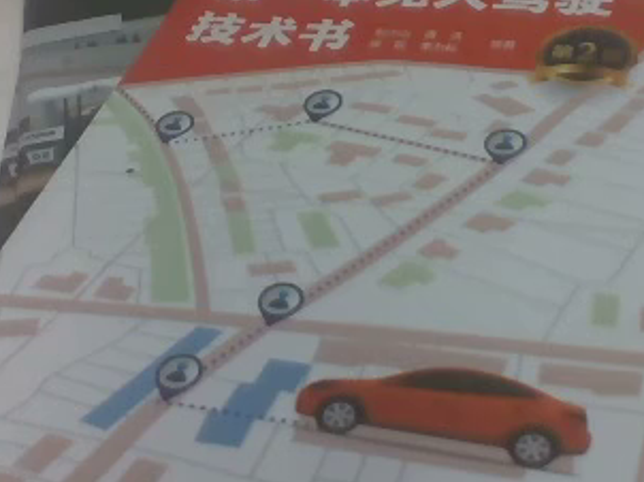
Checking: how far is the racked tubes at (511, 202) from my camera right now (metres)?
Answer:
No racked tubes in view, so I can't say.
Does the gap between the lens and the point at (165, 90) exceed 0.2 metres?
Answer:
yes
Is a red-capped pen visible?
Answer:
no
At what distance from the camera does the map book at (376, 295) appear (metres)?
Answer:
0.30 metres or so.
Need to know the nearer one: the point at (261, 182) or the point at (389, 440).
Answer:
The point at (389, 440) is closest.
